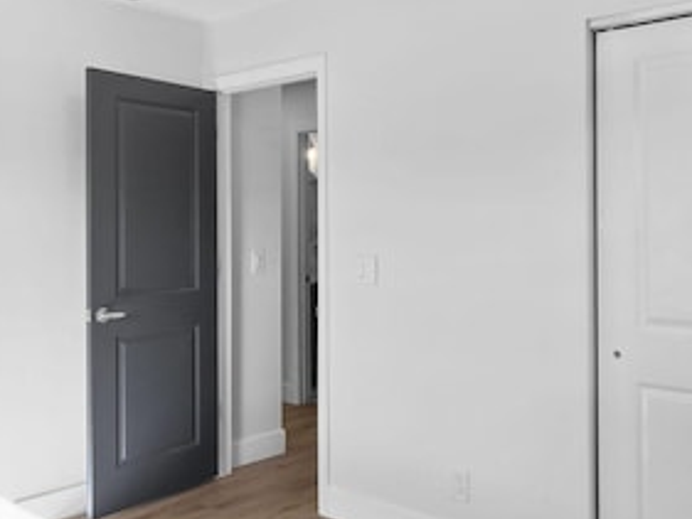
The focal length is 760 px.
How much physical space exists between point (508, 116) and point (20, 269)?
229cm

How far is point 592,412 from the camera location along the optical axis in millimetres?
2775

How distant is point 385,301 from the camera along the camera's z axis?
3.41m

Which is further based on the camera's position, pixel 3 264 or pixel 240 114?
pixel 240 114

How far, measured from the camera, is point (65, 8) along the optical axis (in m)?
3.63

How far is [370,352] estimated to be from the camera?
3486 mm

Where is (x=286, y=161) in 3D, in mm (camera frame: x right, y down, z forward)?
(-472, -798, 6084)

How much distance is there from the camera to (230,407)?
4328 mm

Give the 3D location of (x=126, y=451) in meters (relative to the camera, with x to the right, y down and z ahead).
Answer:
(-1.06, 0.92, 3.74)

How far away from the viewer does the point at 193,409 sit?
4058 millimetres

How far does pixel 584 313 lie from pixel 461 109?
0.96m

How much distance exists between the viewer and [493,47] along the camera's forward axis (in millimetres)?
2956

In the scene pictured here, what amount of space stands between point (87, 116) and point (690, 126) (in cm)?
257

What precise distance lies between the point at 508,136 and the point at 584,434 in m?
1.14

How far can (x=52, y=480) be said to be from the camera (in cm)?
368

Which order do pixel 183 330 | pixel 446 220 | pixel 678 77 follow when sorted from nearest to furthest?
pixel 678 77, pixel 446 220, pixel 183 330

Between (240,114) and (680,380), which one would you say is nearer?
(680,380)

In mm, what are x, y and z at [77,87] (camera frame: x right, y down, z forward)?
(-1305, -844, 3690)

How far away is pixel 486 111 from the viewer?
2993 millimetres

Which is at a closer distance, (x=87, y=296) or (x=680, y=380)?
(x=680, y=380)

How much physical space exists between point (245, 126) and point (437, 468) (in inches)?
88.6

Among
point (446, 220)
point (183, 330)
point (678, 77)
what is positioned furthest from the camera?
point (183, 330)

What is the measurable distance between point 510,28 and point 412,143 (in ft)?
2.11
